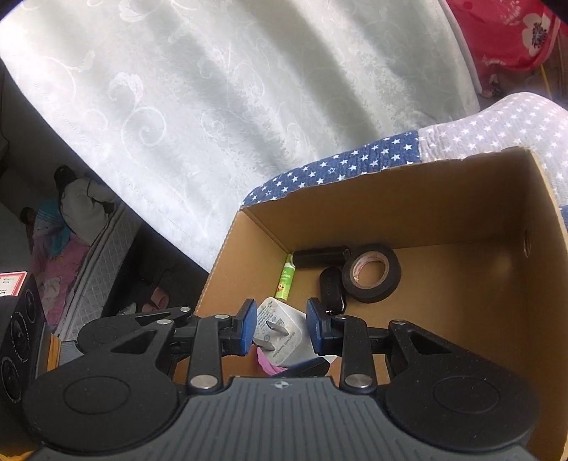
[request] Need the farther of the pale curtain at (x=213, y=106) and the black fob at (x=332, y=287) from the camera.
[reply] The pale curtain
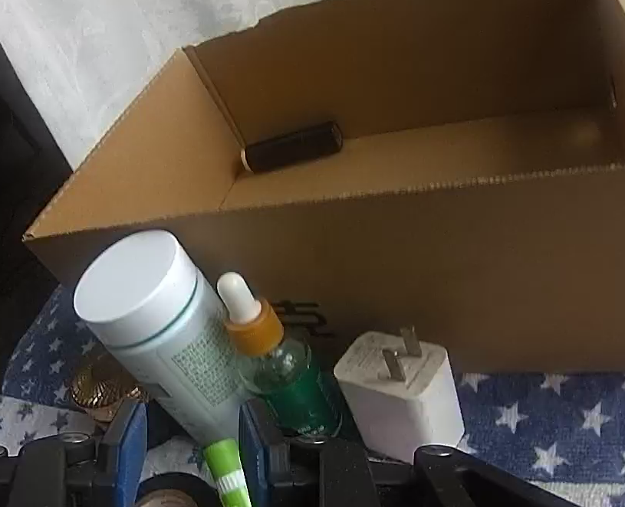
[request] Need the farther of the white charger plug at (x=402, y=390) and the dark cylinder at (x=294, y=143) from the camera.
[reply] The dark cylinder
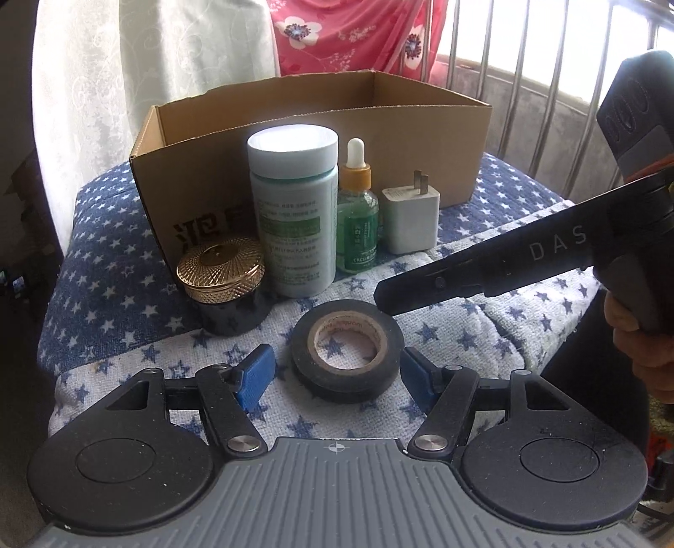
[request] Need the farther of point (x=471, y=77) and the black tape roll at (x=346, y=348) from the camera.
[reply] Point (x=471, y=77)
